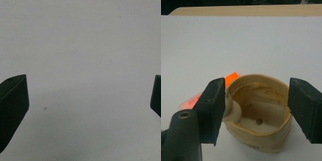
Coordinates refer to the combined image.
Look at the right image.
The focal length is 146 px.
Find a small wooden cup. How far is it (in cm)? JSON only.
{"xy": [260, 111], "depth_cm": 21.6}
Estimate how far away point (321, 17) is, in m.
0.309
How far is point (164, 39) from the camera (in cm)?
43.4
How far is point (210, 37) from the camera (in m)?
0.377
